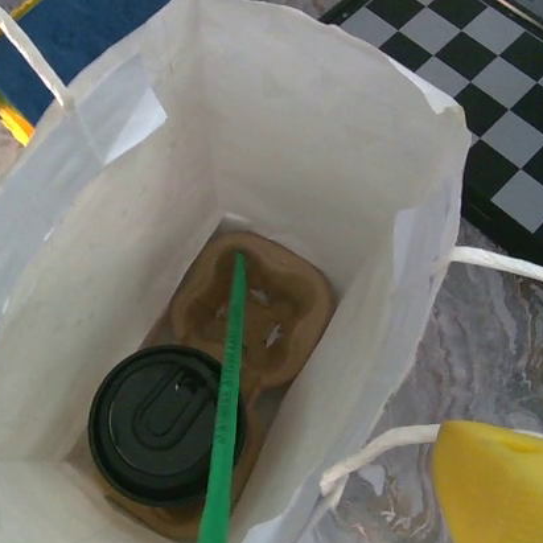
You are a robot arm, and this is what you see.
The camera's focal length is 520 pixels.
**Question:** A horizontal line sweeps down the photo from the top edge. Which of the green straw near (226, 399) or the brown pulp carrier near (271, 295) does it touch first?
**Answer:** the brown pulp carrier

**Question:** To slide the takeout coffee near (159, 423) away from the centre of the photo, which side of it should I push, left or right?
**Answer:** right

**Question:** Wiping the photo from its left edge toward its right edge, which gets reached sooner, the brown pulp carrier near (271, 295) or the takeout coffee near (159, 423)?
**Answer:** the takeout coffee

